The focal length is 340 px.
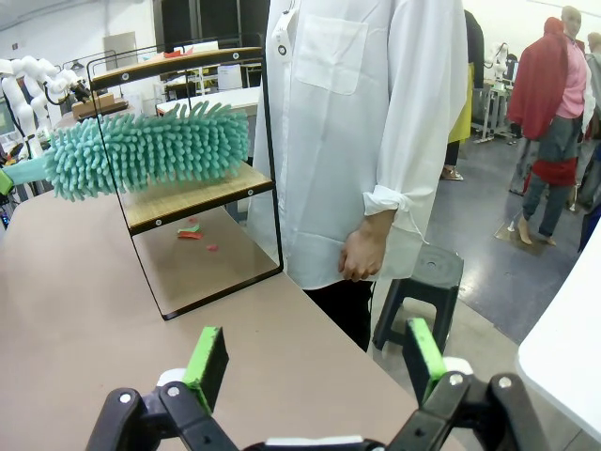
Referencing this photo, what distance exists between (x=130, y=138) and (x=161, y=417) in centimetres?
38.6

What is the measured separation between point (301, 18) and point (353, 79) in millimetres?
152

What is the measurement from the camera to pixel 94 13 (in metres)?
4.429

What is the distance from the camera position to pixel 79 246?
2.089 ft

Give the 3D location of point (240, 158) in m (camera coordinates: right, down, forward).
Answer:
(-0.086, -0.108, 0.468)

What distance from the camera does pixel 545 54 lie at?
139.0cm

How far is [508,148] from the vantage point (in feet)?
11.928

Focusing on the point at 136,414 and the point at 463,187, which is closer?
the point at 136,414

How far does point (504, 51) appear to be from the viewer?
3.560 metres

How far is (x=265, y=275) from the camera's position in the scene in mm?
550

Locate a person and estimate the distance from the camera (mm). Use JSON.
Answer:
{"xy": [366, 123], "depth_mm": 564}

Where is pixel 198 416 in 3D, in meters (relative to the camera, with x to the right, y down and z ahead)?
(-0.028, 0.049, 0.080)

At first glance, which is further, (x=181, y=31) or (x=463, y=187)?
(x=181, y=31)

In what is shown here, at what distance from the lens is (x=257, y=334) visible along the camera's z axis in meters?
0.447

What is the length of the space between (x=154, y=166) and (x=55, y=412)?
14.14 inches

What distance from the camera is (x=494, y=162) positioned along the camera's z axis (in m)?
3.241

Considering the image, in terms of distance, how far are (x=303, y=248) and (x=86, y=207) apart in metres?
0.611
